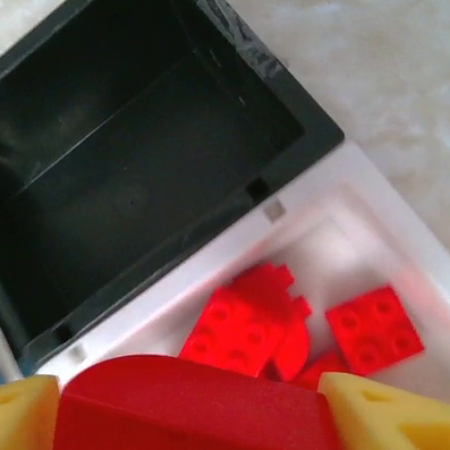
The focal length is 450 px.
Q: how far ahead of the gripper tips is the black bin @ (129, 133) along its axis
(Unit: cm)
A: It's 18.6 cm.
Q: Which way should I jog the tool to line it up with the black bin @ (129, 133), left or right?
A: Left!
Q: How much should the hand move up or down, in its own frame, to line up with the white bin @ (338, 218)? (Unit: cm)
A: It's 2.0 cm down.
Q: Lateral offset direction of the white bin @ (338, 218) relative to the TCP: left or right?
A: From what I can see, right.
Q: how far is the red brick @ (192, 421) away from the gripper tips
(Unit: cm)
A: 2.0 cm, roughly.
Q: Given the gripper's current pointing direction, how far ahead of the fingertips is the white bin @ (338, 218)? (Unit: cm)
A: Estimated 13.4 cm.
